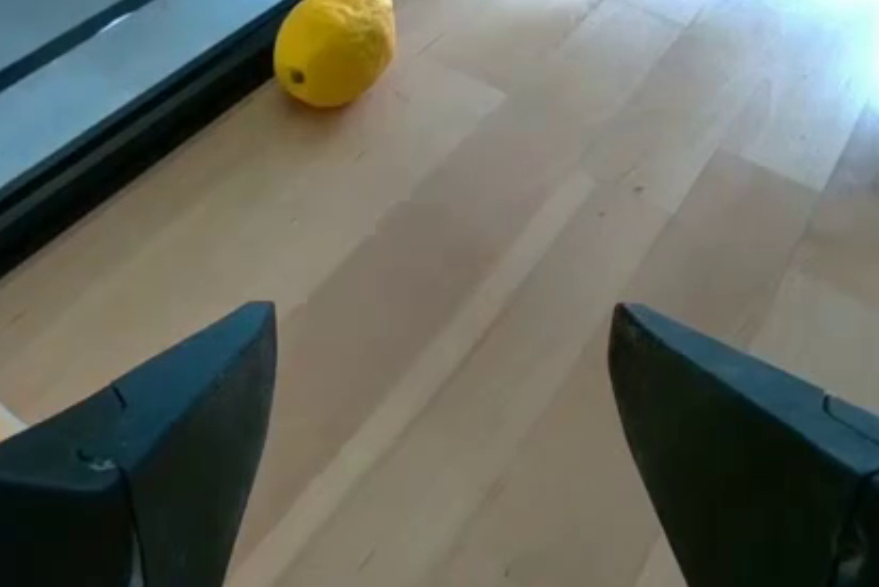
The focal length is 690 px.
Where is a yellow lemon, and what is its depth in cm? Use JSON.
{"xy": [336, 39], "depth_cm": 30.1}
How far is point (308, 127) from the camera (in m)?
0.318
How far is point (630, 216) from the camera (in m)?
0.287
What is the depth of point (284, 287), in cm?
26.4
